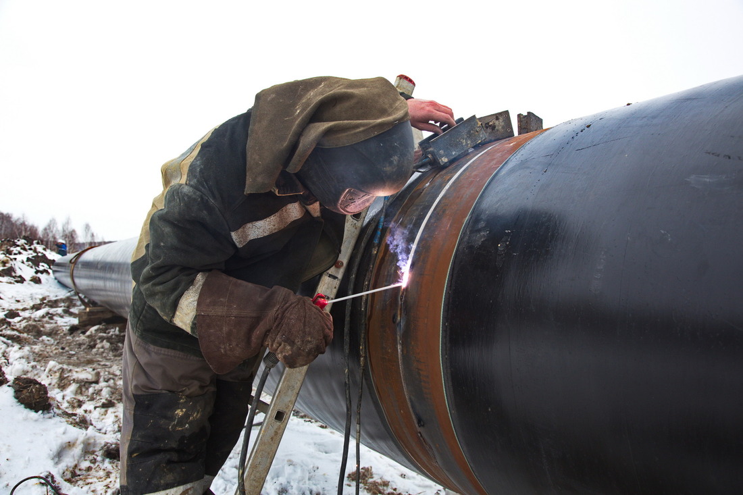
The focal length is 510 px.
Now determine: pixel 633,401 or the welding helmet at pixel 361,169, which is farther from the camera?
the welding helmet at pixel 361,169
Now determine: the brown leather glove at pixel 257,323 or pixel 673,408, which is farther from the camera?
the brown leather glove at pixel 257,323
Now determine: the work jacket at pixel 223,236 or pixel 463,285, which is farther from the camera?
the work jacket at pixel 223,236
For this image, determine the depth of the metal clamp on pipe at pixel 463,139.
~143.2 centimeters
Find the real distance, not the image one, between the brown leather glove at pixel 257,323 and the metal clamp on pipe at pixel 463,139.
~75.1 centimeters
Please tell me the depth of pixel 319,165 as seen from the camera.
~125.3 centimeters
